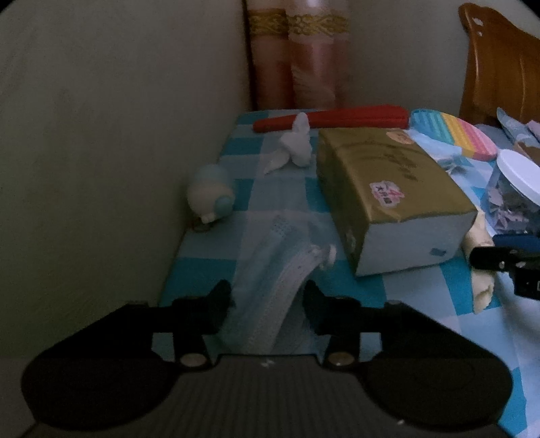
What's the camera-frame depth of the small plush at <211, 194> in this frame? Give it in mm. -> Roughly 198 mm.
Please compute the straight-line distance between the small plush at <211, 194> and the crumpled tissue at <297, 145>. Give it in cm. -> Looks like 12.2 cm.
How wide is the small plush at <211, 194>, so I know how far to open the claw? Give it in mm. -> Something like 42 mm.
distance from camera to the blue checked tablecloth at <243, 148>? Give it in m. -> Depth: 0.324 m.
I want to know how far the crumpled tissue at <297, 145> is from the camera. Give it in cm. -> Approximately 26.7 cm.
